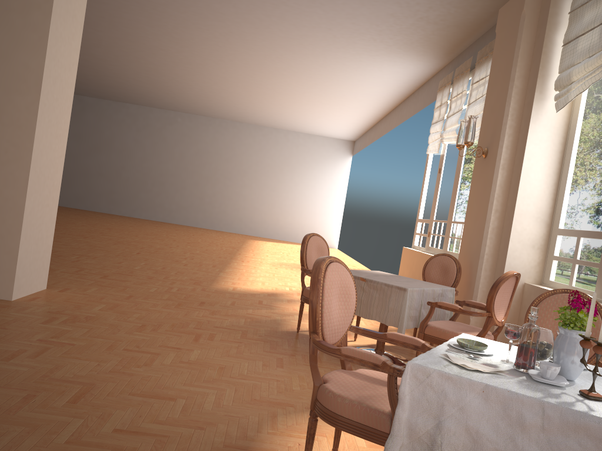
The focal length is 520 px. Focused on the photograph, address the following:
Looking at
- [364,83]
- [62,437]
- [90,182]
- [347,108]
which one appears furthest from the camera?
[90,182]

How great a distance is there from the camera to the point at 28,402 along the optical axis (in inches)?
98.2

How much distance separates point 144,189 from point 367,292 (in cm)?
1607

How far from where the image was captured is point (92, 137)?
61.0 feet

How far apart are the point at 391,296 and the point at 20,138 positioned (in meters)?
3.26

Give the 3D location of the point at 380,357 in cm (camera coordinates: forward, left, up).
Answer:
(191, -29, -46)

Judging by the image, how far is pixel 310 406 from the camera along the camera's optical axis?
214 centimetres

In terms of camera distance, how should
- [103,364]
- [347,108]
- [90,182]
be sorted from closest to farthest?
1. [103,364]
2. [347,108]
3. [90,182]

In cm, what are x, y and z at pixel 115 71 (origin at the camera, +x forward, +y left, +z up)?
(1361, 484, 419)

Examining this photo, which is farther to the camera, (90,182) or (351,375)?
(90,182)

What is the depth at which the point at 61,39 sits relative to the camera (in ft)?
14.8

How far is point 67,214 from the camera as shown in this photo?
15.3 metres

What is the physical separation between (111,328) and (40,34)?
2.47 metres

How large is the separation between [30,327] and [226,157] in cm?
1558

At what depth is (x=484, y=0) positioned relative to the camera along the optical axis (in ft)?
20.8

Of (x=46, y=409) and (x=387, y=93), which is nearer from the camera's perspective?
(x=46, y=409)

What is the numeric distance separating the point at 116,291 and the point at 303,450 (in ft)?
11.6

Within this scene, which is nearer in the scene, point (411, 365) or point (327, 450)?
point (411, 365)

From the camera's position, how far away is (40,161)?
4.46 m

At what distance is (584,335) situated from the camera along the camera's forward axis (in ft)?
5.49

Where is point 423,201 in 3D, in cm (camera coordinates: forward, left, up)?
(872, -205, 51)

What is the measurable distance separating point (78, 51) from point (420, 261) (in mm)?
5326

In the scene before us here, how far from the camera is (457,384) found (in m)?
1.61
